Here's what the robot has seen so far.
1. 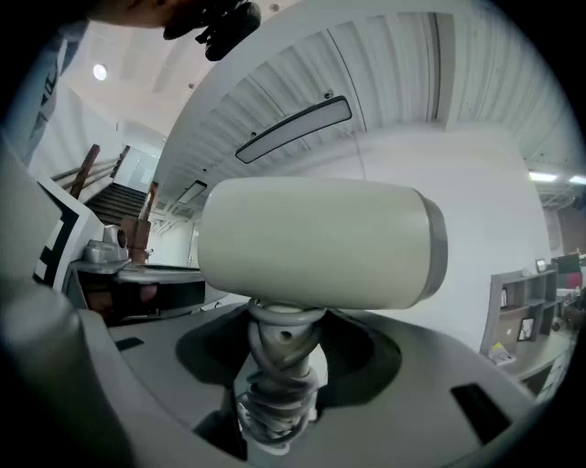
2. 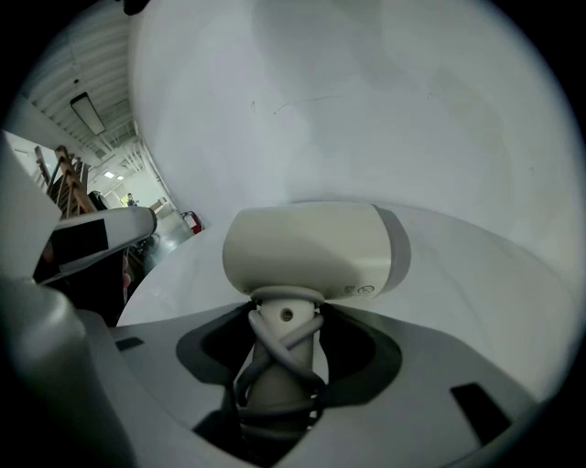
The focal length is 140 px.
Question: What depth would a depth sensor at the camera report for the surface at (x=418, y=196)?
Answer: 0.6 ft

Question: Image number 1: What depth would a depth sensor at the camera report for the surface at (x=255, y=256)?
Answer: 0.2 ft

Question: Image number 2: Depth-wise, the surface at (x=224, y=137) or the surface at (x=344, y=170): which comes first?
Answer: The surface at (x=344, y=170)

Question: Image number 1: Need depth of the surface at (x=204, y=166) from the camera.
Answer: 6.4 ft

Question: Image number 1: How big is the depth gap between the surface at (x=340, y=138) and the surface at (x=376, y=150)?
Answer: 0.9 ft

